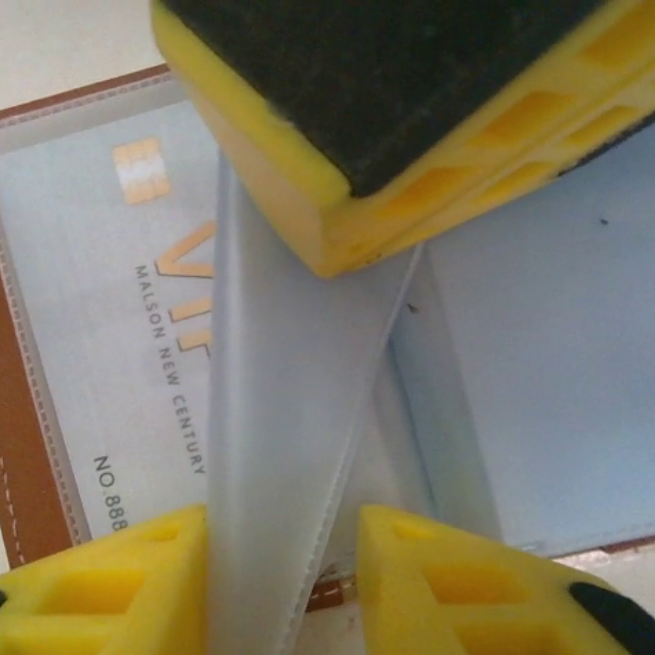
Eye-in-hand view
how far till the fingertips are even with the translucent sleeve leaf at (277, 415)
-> 7 mm.
